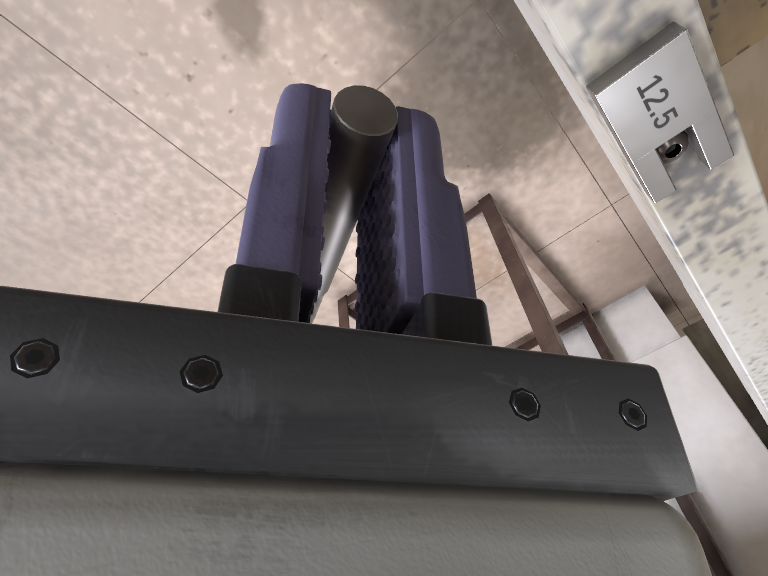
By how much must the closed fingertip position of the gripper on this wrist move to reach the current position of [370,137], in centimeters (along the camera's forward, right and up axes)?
(-2.3, 0.7, -0.1)

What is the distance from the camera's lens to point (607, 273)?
54.93 inches

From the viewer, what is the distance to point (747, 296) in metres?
0.255

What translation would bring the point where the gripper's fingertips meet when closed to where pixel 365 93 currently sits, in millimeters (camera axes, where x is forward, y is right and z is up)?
(-18, 5, 10)

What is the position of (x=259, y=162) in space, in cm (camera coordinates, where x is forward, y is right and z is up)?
(9.2, -2.3, 2.3)

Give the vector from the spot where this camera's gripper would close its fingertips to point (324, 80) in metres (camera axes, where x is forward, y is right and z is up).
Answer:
(0.823, -0.101, 0.354)

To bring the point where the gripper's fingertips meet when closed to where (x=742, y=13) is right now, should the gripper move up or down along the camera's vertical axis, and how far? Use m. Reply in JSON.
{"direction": "up", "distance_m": 0.086}

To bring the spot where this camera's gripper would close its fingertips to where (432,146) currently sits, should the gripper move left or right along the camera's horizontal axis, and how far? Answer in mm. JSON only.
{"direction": "right", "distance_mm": 20}

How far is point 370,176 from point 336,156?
0.010 m

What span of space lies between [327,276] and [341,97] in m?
0.065

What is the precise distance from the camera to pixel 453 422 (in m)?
0.067

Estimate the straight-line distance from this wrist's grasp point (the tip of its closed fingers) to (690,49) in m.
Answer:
0.114

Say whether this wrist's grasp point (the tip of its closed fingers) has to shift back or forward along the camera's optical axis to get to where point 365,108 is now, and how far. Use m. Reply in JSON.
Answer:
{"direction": "back", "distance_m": 0.020}

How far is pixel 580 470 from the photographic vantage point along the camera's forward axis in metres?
0.068

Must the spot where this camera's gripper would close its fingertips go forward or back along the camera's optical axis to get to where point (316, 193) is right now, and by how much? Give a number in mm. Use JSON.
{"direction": "back", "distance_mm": 35}

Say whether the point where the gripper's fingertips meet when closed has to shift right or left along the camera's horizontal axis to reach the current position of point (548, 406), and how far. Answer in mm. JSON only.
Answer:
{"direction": "right", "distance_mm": 33}

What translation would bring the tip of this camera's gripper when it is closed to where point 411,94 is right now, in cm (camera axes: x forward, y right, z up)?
(86.0, 6.3, 34.2)

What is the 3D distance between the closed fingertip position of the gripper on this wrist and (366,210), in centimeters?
1.4

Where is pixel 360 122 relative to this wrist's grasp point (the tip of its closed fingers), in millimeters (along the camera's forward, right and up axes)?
(-22, 5, 2)
